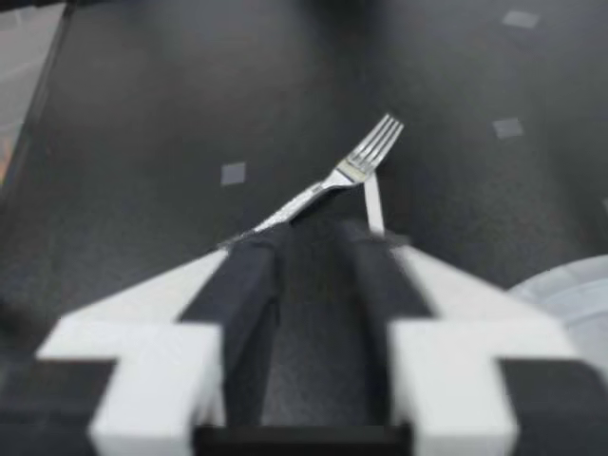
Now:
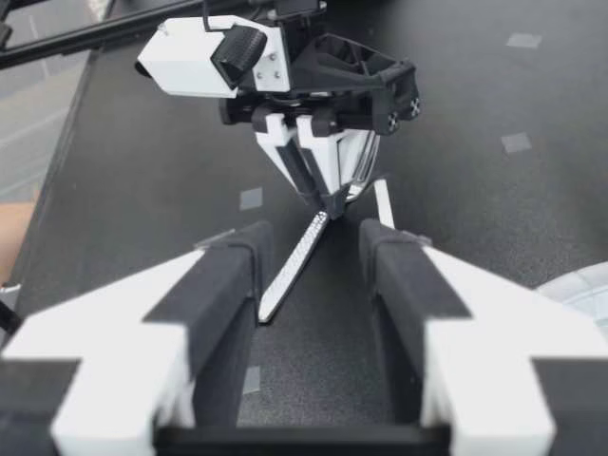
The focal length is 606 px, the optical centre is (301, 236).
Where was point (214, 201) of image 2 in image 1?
[195, 174]
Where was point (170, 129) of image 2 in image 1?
[150, 94]
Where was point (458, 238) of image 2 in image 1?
[446, 226]
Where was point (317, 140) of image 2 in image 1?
moved
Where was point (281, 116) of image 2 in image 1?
moved
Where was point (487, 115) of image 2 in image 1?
[480, 97]
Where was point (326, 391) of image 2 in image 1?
[307, 380]
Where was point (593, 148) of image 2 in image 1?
[586, 138]
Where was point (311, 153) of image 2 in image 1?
moved
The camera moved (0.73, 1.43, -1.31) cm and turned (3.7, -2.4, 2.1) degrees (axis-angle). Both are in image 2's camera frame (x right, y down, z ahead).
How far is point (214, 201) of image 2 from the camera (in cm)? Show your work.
Match in image 1: (195, 174)
Lens distortion: small
Corrected for the turn = (195, 174) rotated by (-3.7, 2.4, -2.1) degrees = (220, 217)
Parallax in y = 217 - 201 = 16 px
Pixels from centre = 217 - 236 = -19 px
Depth = (focal length × move down - pixels from centre × move ahead) / parallax = (606 × 1.43 - (-19) × (-1.31)) / 16 = (866.58 - 24.89) / 16 = 841.69 / 16 = 52.6 cm
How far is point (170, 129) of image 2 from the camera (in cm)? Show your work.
Match in image 1: (150, 94)
Lens distortion: small
Corrected for the turn = (150, 94) rotated by (-3.7, 2.4, -2.1) degrees = (174, 141)
Parallax in y = 141 - 129 = 12 px
Pixels from centre = 141 - 236 = -95 px
Depth = (focal length × move down - pixels from centre × move ahead) / parallax = (606 × 1.43 - (-95) × (-1.31)) / 12 = (866.58 - 124.45) / 12 = 742.13 / 12 = 61.8 cm
